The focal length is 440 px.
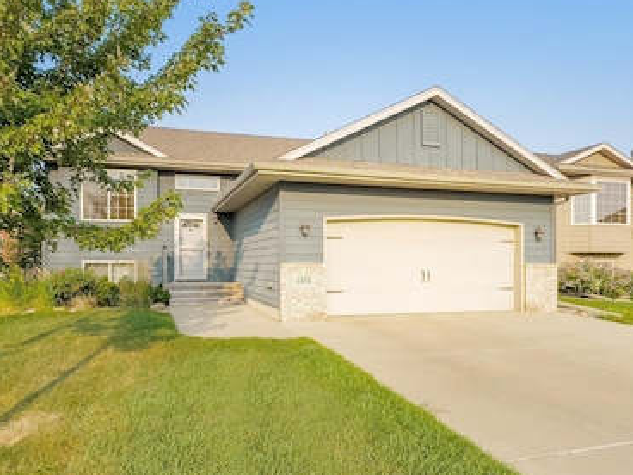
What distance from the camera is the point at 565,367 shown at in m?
5.85

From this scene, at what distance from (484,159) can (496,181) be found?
1.93 meters

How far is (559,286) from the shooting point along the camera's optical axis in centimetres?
1483

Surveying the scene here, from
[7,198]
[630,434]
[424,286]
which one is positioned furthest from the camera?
[424,286]

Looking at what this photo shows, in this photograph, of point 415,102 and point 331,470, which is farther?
point 415,102

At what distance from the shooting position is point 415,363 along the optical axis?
5.89 meters

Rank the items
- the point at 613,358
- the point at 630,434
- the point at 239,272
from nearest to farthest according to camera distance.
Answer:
the point at 630,434 → the point at 613,358 → the point at 239,272

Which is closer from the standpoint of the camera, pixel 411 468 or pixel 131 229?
pixel 411 468

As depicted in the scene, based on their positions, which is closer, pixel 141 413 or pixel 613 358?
pixel 141 413

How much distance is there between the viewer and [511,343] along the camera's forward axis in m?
7.32

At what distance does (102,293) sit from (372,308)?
6.90 m

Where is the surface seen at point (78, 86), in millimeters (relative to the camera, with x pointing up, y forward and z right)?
(1118, 3280, -1802)

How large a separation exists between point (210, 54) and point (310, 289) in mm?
6113

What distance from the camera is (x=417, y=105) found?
11508mm

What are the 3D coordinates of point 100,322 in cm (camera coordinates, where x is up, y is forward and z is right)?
(-176, 859, -442)

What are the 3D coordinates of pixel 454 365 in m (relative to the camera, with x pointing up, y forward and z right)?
(-1.71, 5.84, 1.80)

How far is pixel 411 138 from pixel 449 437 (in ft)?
29.4

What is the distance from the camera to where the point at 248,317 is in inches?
389

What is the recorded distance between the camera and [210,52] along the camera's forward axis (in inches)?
157

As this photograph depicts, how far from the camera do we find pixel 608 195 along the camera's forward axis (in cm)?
1704

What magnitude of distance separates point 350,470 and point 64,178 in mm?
12341

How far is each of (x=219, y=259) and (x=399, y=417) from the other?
439 inches

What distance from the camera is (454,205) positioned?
10764 millimetres
